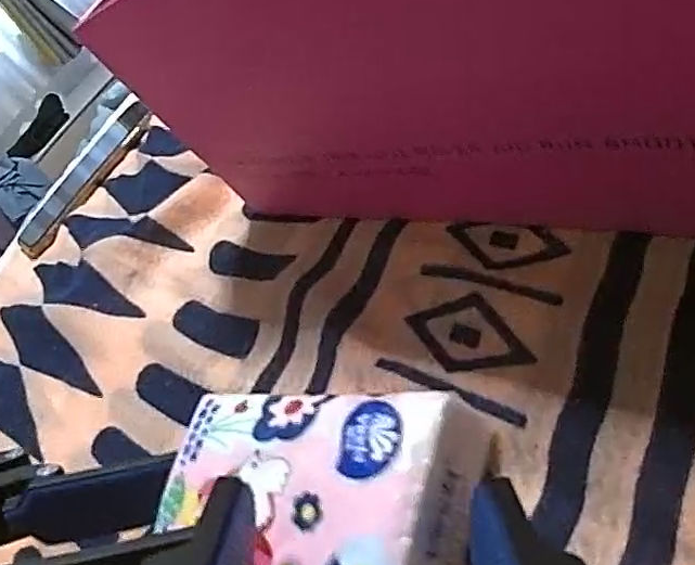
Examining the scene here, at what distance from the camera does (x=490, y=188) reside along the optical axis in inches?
6.71

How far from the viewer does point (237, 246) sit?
0.842 ft

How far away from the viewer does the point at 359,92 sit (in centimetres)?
16.3

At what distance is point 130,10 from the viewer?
0.584 ft

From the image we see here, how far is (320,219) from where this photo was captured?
238 mm

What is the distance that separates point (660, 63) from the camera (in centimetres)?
10.7

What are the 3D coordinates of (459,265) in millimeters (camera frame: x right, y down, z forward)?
(31, -5, 182)

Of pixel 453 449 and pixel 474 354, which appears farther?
pixel 474 354

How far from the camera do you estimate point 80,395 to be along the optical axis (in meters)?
0.263

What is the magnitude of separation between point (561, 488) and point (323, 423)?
0.050 meters

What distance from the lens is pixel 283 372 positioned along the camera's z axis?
198mm

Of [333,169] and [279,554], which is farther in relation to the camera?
[333,169]

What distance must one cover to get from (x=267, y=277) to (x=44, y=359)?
15.0cm

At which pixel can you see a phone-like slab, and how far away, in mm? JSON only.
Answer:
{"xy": [81, 170], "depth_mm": 470}

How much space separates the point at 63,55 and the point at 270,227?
2.395m

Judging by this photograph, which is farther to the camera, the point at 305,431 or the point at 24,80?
the point at 24,80

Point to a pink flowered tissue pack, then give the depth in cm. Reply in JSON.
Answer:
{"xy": [352, 506], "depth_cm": 11.7}

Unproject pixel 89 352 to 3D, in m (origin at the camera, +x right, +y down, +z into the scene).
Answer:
(-0.113, 0.030, 0.278)

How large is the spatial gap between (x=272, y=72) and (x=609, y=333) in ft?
0.355
